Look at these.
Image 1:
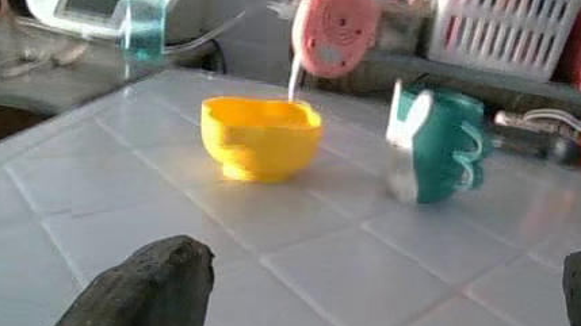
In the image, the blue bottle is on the left.
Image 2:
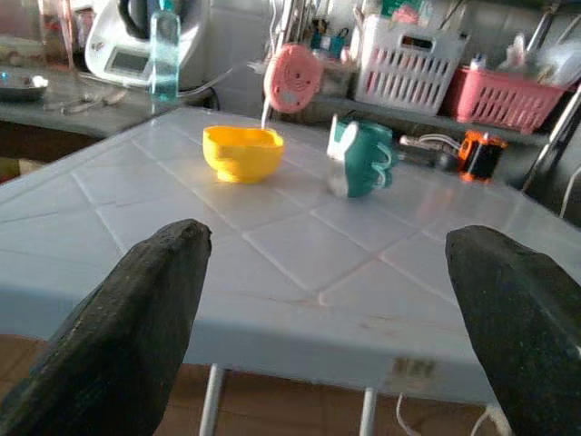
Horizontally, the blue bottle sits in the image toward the left.
